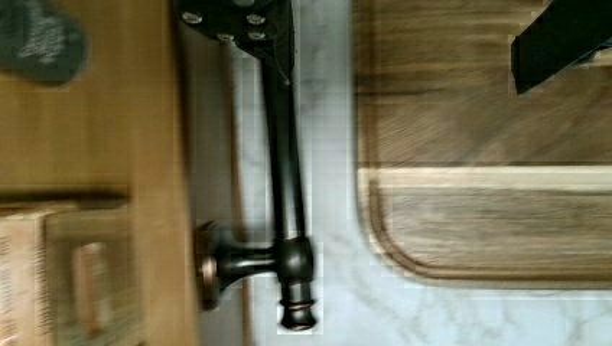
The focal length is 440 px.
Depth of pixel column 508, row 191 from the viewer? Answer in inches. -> The depth is 12.8 in.
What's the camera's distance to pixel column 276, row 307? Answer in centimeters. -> Close to 35.1 cm.
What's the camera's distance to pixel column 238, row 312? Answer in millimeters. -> That's 318 mm.
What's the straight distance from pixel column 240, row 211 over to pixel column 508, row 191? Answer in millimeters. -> My estimate is 201 mm.
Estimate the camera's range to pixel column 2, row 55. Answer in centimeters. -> 18.3 cm, roughly.
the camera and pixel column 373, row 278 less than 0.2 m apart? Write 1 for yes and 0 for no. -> 0
